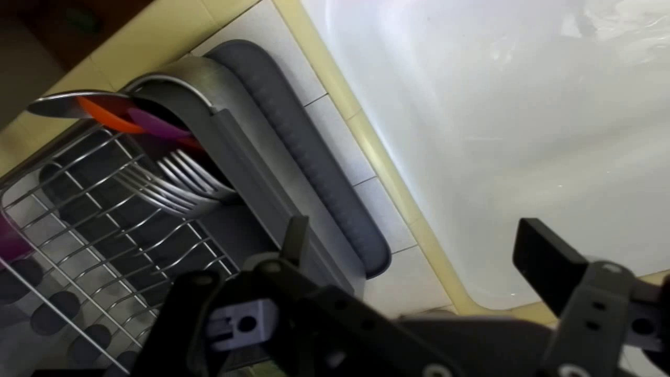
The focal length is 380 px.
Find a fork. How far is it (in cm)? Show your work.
Location: (189, 176)
Edges: (164, 156), (221, 199)
Apparent size = √((221 - 164)² + (199 - 156)²) = 71 px
Real size ≈ 5.0 cm
Distance = focal length × real size / apparent size = 380 × 5.0 / 71 = 26.8 cm
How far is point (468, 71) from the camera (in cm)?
53.6
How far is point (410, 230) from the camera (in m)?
0.479
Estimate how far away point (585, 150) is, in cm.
55.7
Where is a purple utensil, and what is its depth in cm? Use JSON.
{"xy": [145, 119], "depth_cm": 25.3}
